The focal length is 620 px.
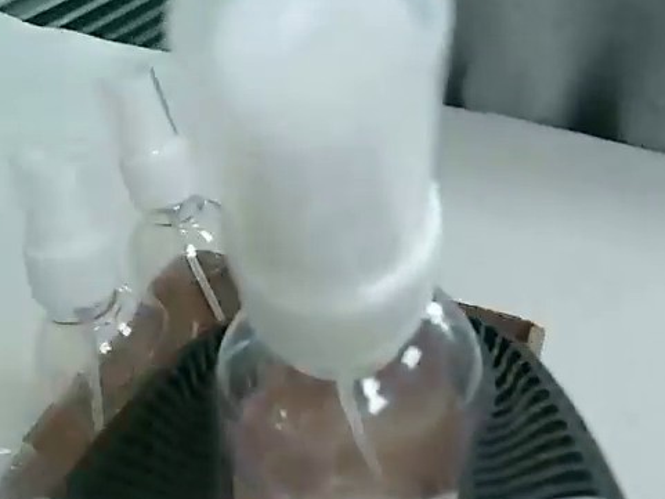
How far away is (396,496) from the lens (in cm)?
10.0

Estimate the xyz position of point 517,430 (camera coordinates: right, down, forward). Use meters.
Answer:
(0.029, 0.028, 0.095)

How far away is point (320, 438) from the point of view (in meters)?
0.096

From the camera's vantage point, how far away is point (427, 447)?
0.099m

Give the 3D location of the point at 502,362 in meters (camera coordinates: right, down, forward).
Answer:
(0.030, 0.020, 0.109)

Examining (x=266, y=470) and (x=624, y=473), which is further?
(x=624, y=473)

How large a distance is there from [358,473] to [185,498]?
2.6cm

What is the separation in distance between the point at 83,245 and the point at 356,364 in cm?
11.8

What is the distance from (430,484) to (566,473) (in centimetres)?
2.4

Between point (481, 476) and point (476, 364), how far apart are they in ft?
0.070

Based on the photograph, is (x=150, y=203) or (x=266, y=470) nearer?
(x=266, y=470)

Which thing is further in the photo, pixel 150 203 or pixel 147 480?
pixel 150 203

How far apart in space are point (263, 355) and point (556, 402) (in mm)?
47

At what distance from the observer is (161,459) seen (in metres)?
0.091

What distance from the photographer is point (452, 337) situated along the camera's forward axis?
0.102 m

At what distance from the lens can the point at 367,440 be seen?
3.78 inches

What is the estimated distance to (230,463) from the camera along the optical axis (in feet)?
0.321

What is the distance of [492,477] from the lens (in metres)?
0.088

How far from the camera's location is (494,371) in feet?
0.355

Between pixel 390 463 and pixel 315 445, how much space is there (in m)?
0.012

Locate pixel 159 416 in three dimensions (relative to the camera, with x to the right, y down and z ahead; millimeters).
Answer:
(-27, 26, 100)
